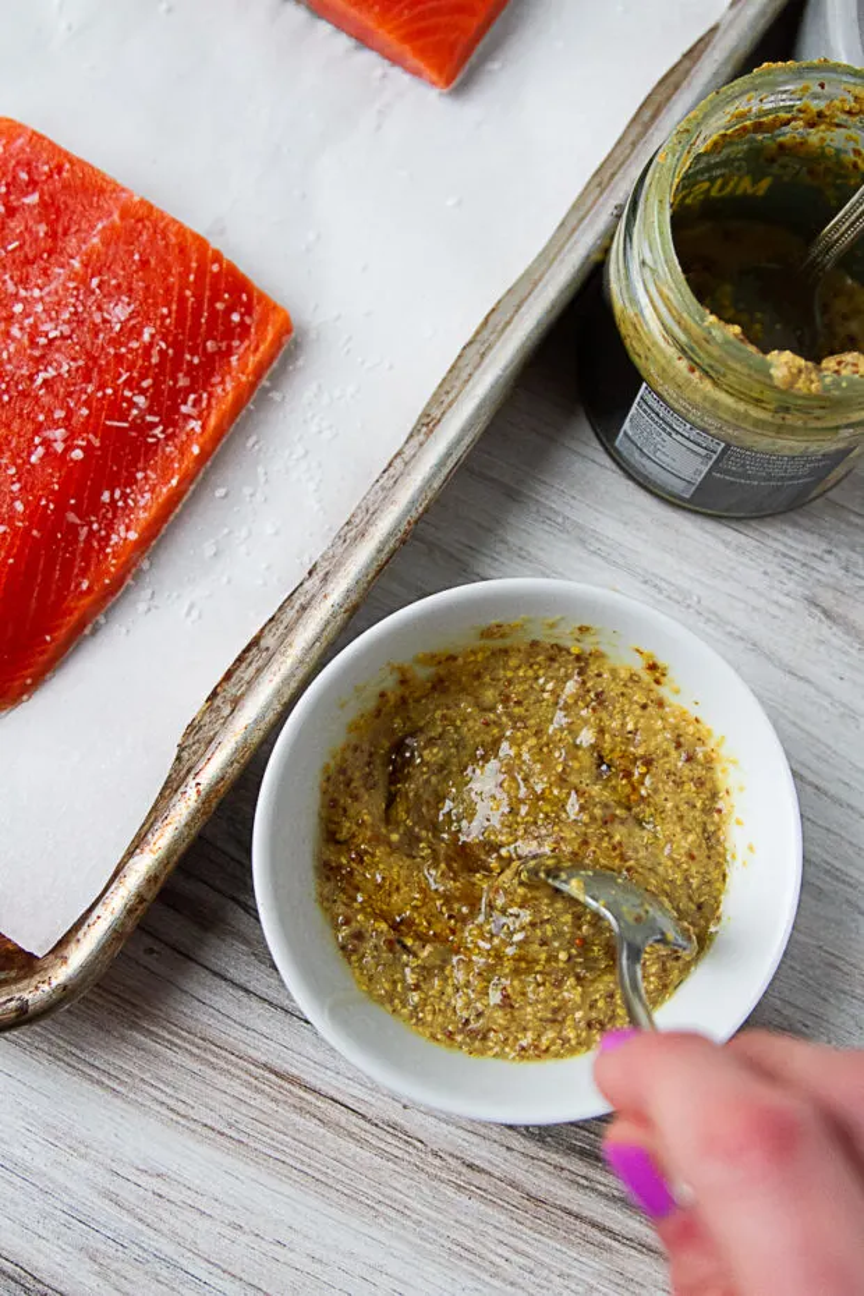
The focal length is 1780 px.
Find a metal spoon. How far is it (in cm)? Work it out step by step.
Position in the image: (623, 921)
Edge pixels: (545, 854), (655, 1029)
Size in pixels = sqrt((655 - 545)**2 + (1029 - 854)**2) = 207 px
Physical size ~ 4.5 cm
Distance from the camera = focal length * physical size / size in pixels = 1780 * 4.5 / 207 = 38.7 cm
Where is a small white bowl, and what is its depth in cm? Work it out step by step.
Position in the image: (298, 852)
Edge pixels: (265, 931), (788, 768)
Size in pixels = sqrt((788 - 265)**2 + (931 - 768)**2) = 548 px
Physical size ~ 12.2 cm
Distance from the camera = focal length * physical size / size in pixels = 1780 * 12.2 / 548 = 39.6 cm
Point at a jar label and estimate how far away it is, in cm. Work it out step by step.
Position in the image: (715, 464)
Edge pixels: (618, 436), (815, 489)
Size in pixels = sqrt((815 - 618)**2 + (489 - 436)**2) = 204 px
Physical size ~ 4.8 cm
Distance from the camera = focal length * physical size / size in pixels = 1780 * 4.8 / 204 = 41.9 cm
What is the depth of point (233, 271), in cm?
43.7
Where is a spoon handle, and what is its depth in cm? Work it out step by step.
Position in the image: (633, 985)
Edge pixels: (622, 939), (643, 1029)
Size in pixels = sqrt((643 - 622)**2 + (1029 - 939)**2) = 92 px
Physical size ~ 1.9 cm
Distance from the camera = focal length * physical size / size in pixels = 1780 * 1.9 / 92 = 36.8 cm
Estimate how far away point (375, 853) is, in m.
0.41
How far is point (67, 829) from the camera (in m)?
0.42
